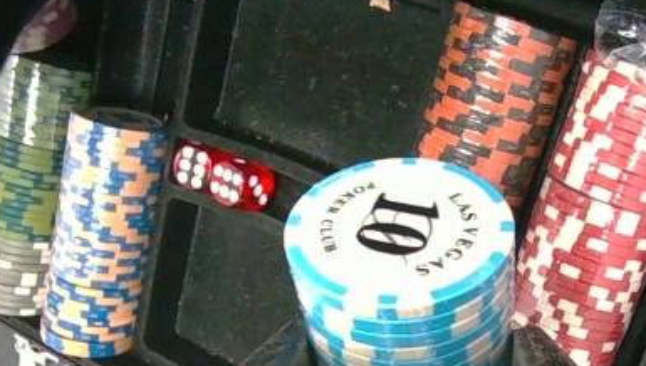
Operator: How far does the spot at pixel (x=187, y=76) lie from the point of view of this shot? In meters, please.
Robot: About 0.302 metres
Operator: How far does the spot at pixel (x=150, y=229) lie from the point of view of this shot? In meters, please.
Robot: About 0.312 metres
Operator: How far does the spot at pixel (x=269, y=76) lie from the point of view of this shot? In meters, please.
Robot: About 0.297 metres
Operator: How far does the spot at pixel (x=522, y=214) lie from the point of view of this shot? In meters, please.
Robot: About 0.226 metres
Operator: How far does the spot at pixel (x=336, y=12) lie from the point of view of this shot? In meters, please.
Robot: About 0.279 metres
